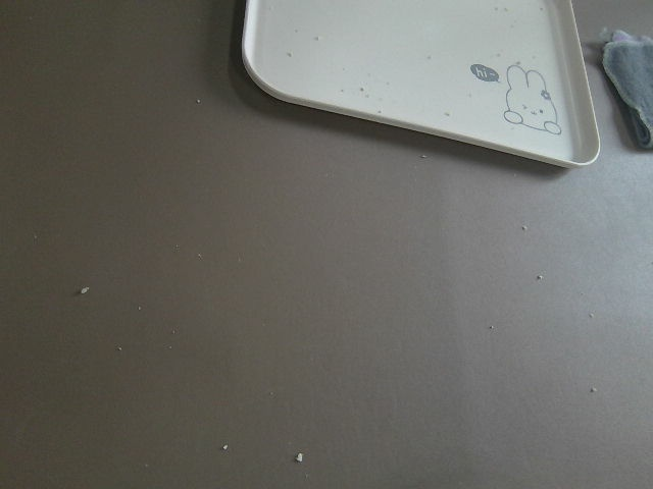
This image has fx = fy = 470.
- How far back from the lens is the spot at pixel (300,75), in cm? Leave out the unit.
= 33.4
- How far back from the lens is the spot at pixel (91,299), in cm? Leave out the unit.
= 24.6
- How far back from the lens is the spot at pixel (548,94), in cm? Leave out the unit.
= 42.2
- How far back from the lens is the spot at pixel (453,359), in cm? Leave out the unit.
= 30.8
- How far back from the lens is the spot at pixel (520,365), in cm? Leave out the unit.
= 32.4
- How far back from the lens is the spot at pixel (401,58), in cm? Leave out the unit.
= 37.3
